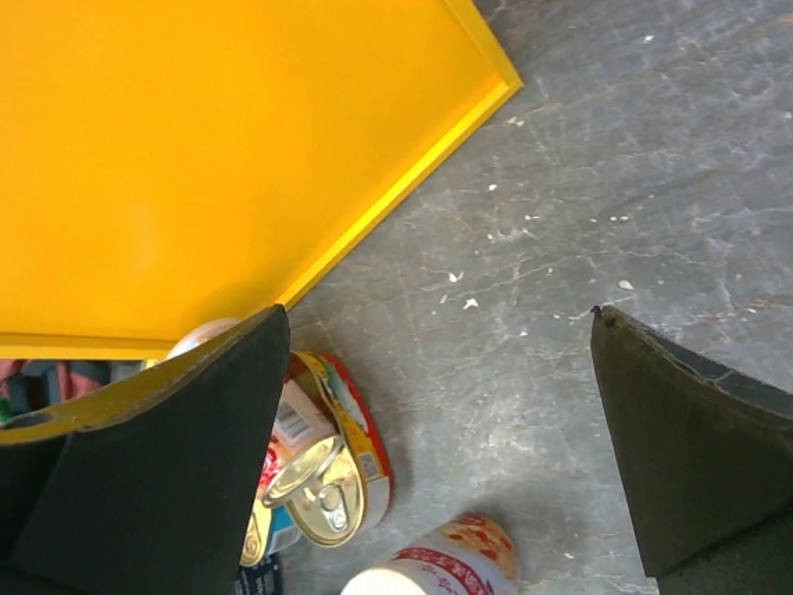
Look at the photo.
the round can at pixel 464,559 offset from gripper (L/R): 0.013 metres right.
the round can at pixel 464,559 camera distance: 0.305 metres.
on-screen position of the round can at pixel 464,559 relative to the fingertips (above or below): Below.
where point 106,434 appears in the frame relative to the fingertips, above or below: Below.
